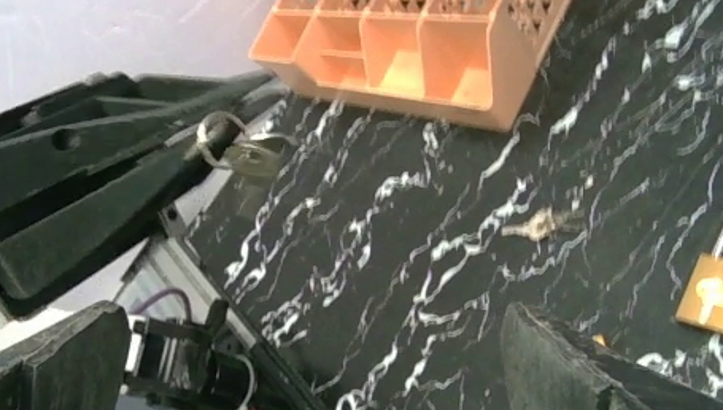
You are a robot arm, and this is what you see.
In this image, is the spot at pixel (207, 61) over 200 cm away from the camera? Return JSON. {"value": false}
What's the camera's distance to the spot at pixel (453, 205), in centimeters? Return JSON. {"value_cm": 65.8}
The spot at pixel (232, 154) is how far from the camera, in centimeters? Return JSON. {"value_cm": 26.7}
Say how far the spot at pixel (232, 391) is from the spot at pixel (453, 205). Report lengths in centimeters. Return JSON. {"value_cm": 28.2}
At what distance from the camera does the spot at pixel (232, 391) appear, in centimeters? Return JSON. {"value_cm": 67.0}
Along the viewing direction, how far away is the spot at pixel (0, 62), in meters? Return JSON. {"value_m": 0.740}
